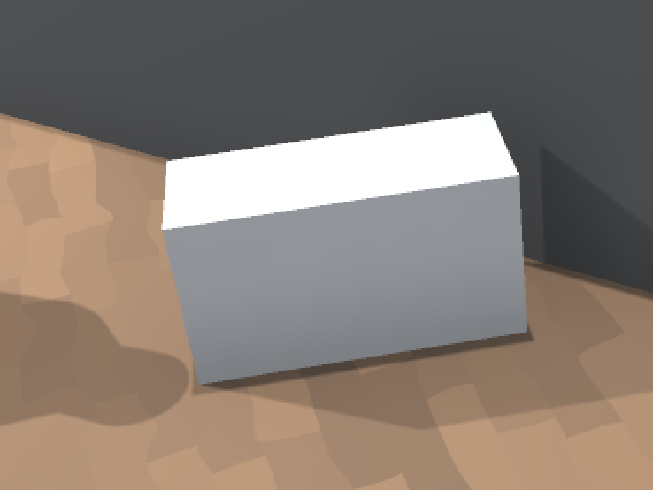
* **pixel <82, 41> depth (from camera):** 532 millimetres
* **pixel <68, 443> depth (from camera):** 386 millimetres
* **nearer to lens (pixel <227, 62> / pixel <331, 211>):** pixel <331, 211>
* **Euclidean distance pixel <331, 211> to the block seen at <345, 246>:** 14 millimetres
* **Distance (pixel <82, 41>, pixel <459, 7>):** 206 millimetres
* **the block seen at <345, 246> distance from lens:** 377 millimetres
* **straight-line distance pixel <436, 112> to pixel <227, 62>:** 100 millimetres
